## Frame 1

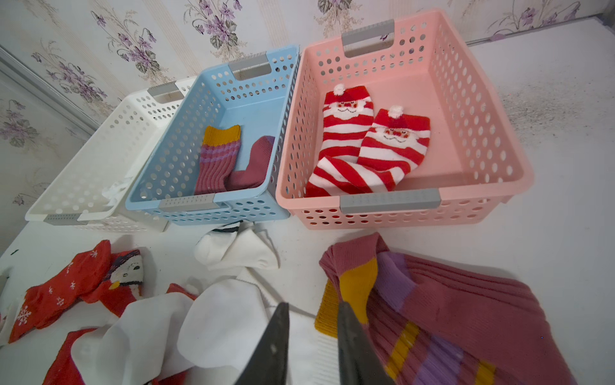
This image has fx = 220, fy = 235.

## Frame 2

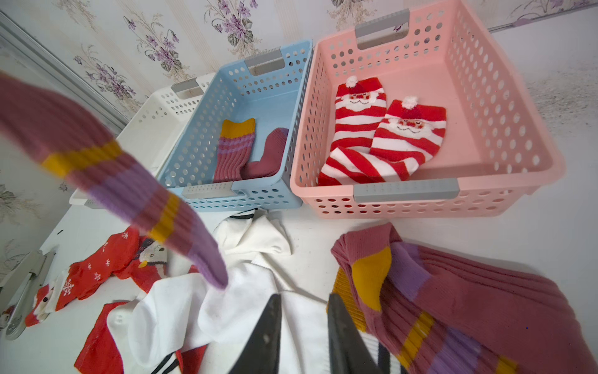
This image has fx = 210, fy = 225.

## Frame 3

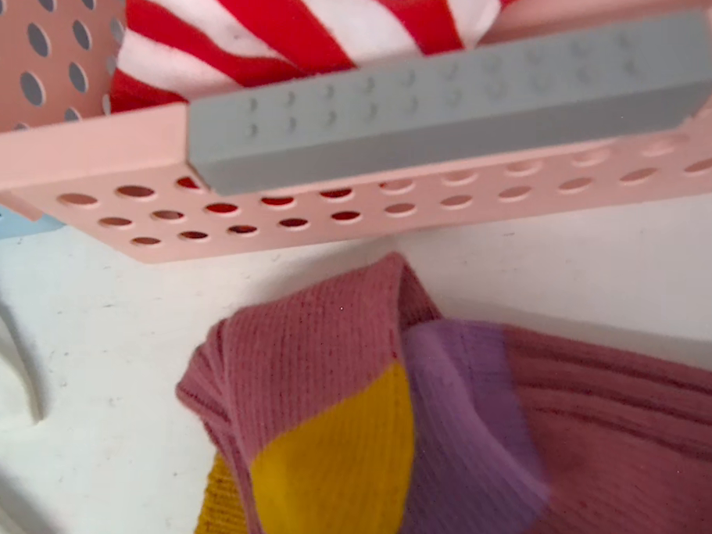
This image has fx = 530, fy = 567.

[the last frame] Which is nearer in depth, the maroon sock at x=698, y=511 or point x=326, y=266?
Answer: maroon sock at x=698, y=511
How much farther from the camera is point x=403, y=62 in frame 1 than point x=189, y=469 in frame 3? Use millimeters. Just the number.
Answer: 213
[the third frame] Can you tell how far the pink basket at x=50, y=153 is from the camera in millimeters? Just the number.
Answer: 88
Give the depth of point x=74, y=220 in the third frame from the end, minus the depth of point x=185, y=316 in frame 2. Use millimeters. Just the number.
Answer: 62
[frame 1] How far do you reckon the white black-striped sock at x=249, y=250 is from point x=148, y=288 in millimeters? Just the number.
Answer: 167
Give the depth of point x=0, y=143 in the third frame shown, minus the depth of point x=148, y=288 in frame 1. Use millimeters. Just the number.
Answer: -216
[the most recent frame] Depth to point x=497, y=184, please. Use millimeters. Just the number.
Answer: 132
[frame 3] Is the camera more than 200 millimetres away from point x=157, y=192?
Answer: no
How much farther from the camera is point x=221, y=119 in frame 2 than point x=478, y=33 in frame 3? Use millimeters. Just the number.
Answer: 287
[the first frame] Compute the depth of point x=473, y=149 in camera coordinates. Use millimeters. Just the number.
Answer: 236
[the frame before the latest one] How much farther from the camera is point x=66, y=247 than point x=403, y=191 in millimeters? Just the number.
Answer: 280
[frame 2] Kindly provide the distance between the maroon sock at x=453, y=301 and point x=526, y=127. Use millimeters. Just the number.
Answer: 148
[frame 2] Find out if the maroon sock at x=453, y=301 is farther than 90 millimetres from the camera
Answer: yes
